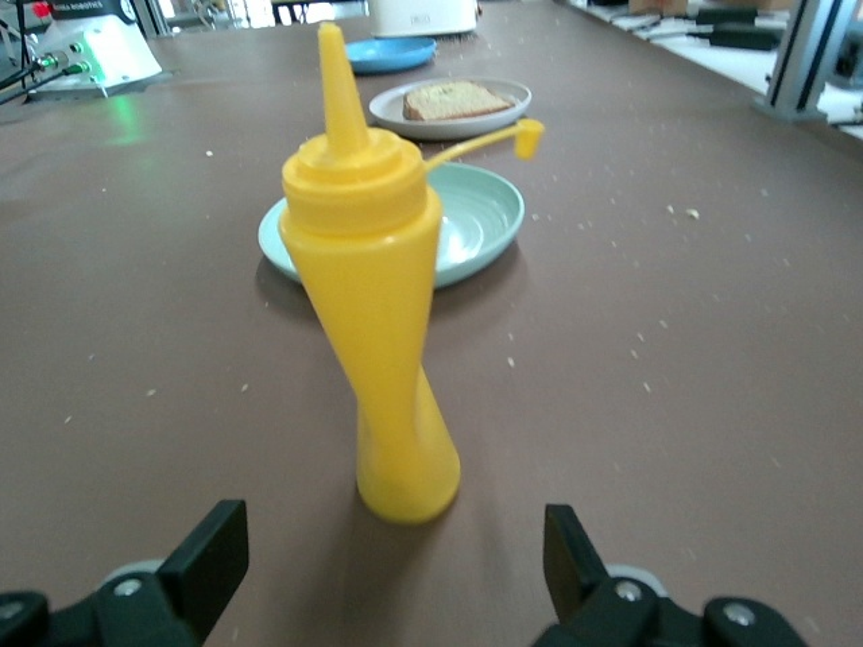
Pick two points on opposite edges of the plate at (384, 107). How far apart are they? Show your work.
True size ~ 19.2 cm
Opposite edges: (370, 109), (526, 109)
Size in pixels = 526 - 370 = 156 px
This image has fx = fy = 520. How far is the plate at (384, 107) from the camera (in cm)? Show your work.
Depth = focal length * true size / size in pixels = 520 * 19.2 / 156 = 64.0 cm
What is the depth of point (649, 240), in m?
0.382
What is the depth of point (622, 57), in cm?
87.1
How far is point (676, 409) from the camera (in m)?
0.253
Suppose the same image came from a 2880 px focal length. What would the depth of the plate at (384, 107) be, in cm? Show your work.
Depth = focal length * true size / size in pixels = 2880 * 19.2 / 156 = 354.5 cm
